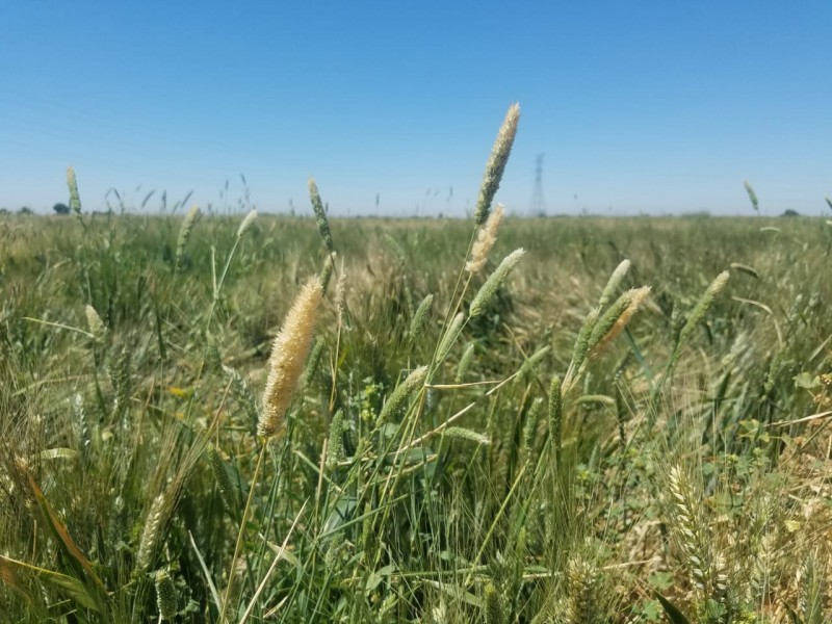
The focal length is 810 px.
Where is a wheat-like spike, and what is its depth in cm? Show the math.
Position in the image: (288, 358)
Edge pixels: (265, 437), (315, 277)
Apparent size = √((315 − 265)² + (437 − 277)²) = 168 px
Real size ≈ 7.8 cm
Distance = focal length × real size / apparent size = 810 × 7.8 / 168 = 37.6 cm
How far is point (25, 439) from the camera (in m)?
0.511
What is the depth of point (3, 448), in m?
0.481
